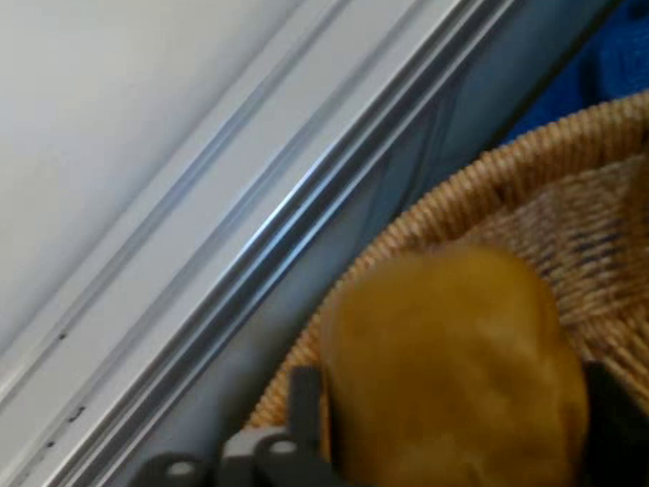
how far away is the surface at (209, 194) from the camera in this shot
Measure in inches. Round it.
15 in
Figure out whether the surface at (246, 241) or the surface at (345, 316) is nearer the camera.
The surface at (345, 316)
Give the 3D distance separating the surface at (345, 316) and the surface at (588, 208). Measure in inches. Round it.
5 in
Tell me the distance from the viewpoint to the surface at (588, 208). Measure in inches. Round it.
10 in
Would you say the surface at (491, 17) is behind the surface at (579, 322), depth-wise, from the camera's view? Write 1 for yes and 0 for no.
1
